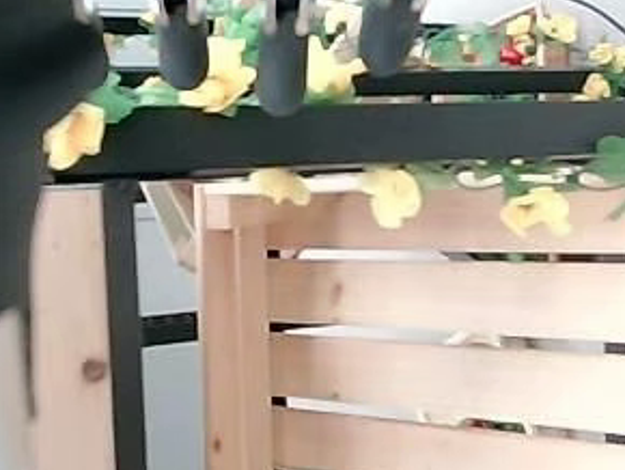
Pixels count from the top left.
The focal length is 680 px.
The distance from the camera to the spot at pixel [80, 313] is 0.260 m.
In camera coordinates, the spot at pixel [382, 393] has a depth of 0.650 m.
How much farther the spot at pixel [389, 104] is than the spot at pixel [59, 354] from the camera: 0.076 m.
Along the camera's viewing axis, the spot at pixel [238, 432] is 0.594 m out.
